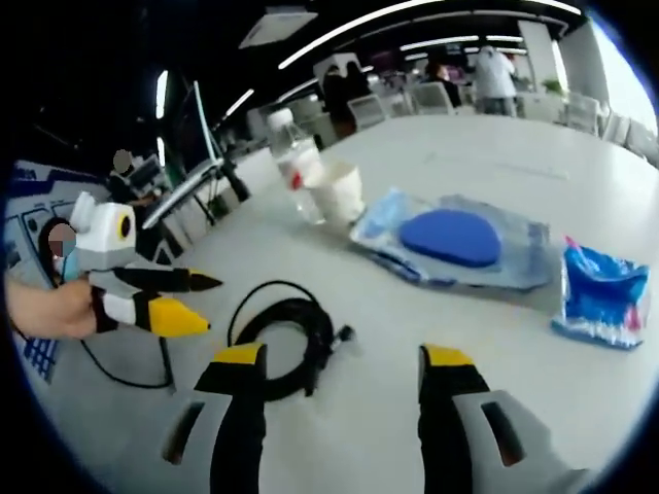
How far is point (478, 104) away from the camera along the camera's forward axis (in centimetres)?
182.6

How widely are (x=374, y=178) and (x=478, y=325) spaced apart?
1.082 ft

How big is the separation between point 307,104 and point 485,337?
458.3 centimetres

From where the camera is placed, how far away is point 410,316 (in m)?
0.17

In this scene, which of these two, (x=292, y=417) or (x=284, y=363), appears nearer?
(x=292, y=417)

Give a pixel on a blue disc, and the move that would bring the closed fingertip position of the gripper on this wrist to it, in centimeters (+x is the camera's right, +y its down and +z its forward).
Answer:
(453, 239), offset (10.2, -6.7, 6.8)

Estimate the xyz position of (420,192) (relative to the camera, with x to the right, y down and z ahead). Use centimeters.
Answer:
(12.2, -8.8, 30.5)

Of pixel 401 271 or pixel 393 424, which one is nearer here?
pixel 393 424

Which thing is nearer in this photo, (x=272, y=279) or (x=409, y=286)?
(x=409, y=286)

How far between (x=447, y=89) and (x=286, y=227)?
236.4 centimetres

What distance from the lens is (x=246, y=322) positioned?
8.67 inches

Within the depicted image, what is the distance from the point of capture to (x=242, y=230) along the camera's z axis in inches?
17.00

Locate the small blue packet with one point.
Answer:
[602, 293]

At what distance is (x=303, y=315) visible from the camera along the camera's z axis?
0.635ft

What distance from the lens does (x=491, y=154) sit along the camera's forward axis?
0.34m

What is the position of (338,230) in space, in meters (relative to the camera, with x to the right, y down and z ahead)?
(-0.002, -0.026, 0.274)

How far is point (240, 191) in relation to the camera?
67.4cm

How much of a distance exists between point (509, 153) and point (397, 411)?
491 millimetres

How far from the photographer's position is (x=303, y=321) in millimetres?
189
